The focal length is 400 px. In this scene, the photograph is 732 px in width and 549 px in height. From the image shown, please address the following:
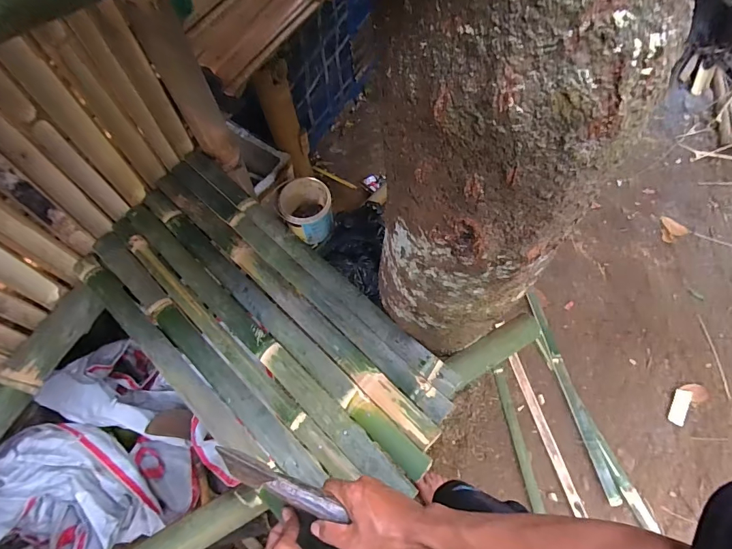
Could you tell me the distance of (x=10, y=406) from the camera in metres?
0.66

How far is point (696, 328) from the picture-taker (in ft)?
4.56

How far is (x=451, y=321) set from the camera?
0.56m

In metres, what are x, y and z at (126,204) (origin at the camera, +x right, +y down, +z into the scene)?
(-0.477, -0.139, 0.792)

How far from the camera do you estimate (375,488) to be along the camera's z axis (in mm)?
443

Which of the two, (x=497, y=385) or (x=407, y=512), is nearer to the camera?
(x=407, y=512)

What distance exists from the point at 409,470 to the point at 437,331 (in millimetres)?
204

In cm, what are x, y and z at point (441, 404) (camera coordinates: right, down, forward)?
(11.5, 19.7, 60.5)

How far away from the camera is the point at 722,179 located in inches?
64.07

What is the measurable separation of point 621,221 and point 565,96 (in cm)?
162.9

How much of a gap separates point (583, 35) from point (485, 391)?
124.0 centimetres

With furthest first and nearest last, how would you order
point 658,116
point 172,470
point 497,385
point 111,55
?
point 658,116 → point 497,385 → point 172,470 → point 111,55

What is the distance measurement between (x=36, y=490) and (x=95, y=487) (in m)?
0.16

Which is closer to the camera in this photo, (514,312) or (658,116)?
(514,312)

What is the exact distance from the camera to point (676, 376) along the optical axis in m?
1.32

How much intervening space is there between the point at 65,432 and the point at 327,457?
921mm

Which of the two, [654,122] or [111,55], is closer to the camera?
[111,55]

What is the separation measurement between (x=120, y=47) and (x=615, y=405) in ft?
5.18

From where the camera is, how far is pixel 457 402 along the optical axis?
1.30 metres

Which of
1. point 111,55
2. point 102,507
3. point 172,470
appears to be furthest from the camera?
point 172,470

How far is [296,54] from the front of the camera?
1.34m

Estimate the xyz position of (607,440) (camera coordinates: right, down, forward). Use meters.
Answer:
(0.754, 0.518, 1.242)

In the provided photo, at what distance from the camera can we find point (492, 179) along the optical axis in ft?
1.00
